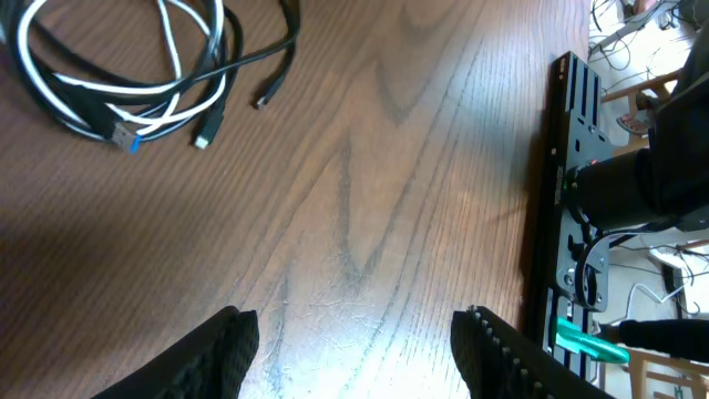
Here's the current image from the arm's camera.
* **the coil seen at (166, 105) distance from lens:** 21.4 centimeters
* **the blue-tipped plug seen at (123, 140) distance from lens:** 19.7 centimeters
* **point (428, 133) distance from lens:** 31.3 centimeters
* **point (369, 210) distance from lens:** 26.4 centimeters
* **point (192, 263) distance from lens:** 20.1 centimeters
